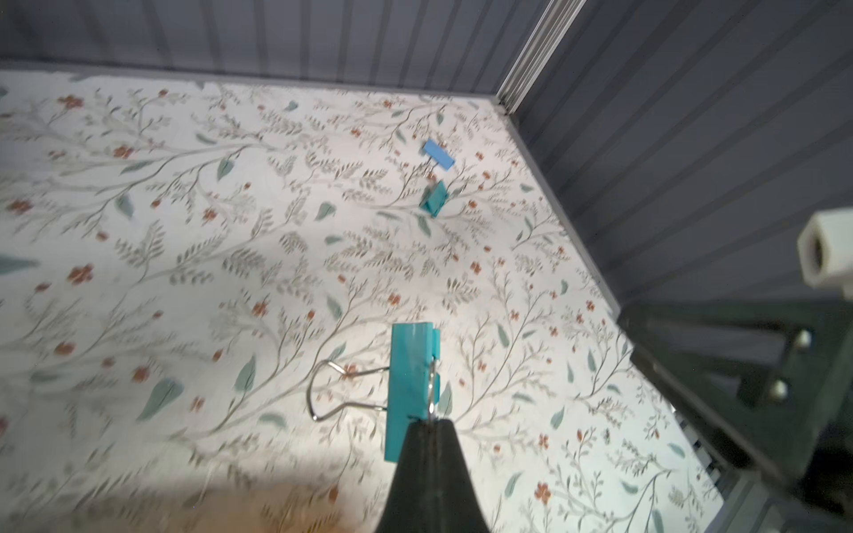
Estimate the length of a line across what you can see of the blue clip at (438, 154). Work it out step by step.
True size ≈ 5.2 cm
Edges: (425, 142), (451, 166)
Apparent size = √((451 - 425)² + (166 - 142)²) = 35 px
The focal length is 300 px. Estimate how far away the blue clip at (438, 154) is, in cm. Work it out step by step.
Distance = focal length × true size / apparent size = 300 × 5.2 / 35 = 44.6 cm
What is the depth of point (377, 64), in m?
0.500
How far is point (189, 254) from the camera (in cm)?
29.4
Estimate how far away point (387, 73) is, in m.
0.524
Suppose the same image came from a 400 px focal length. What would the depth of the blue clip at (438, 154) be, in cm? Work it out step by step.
Distance = focal length × true size / apparent size = 400 × 5.2 / 35 = 59.4 cm
